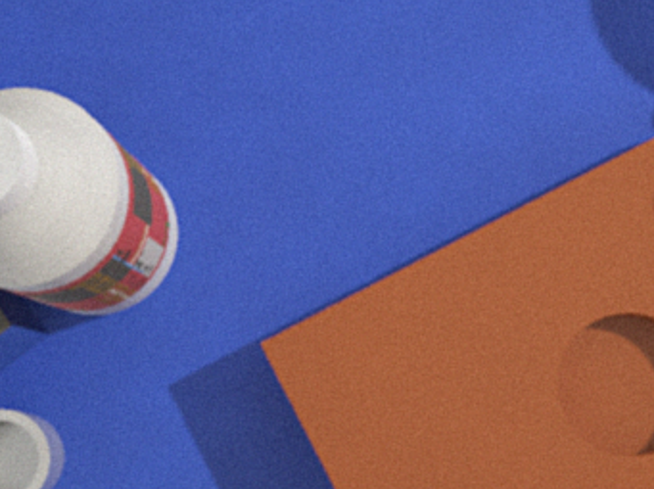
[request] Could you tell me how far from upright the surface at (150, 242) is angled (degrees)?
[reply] 0 deg
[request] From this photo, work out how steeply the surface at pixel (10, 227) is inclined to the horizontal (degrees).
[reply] 54 deg
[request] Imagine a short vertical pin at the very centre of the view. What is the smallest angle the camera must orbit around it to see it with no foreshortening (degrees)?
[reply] 80 deg
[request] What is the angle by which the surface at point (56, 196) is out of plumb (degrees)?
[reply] 37 deg
